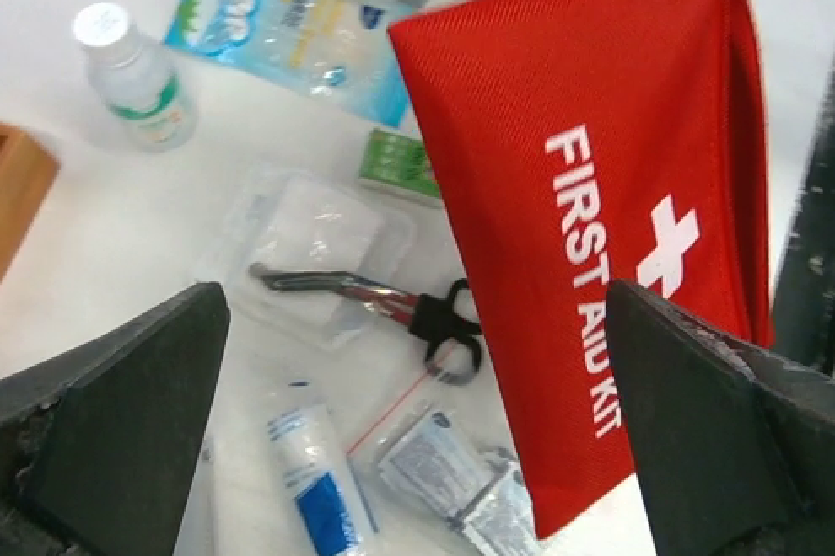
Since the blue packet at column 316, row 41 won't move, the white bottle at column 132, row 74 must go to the right in the image to meet it.
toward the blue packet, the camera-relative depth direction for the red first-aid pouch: farther
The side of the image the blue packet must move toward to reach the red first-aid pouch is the right.
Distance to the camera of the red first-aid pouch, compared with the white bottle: closer.
